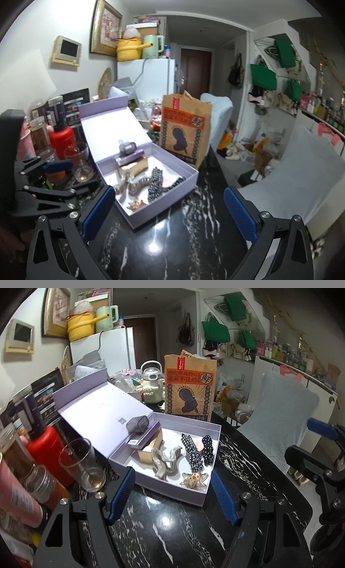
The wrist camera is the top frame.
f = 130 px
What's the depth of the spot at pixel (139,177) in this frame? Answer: Approximately 35.1 centimetres.
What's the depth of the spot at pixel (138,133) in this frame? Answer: Approximately 49.1 centimetres.
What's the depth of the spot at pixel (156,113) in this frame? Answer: Approximately 79.9 centimetres.
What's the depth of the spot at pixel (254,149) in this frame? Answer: Approximately 180.9 centimetres.
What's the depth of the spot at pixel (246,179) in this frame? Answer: Approximately 123.9 centimetres.
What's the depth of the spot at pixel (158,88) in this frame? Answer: Approximately 106.3 centimetres.
